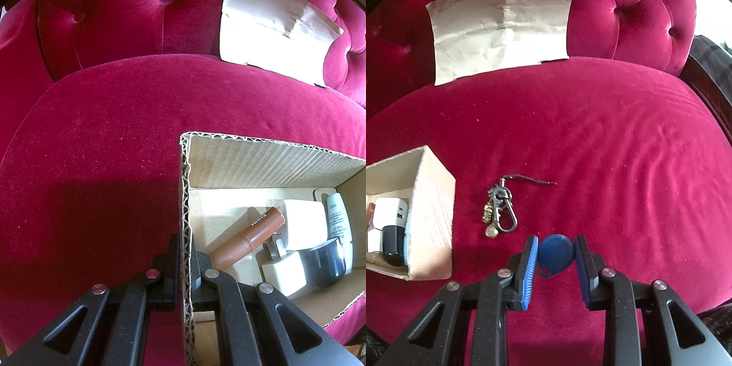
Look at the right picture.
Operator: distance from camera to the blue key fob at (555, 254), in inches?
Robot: 4.3 in
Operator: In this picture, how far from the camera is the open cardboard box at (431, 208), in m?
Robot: 0.129 m
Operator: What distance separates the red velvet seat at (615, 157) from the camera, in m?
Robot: 0.202 m
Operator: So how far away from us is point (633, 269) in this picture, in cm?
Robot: 14.8 cm
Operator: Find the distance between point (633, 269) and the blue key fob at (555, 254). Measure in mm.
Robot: 101 mm
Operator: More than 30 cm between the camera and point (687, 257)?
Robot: no
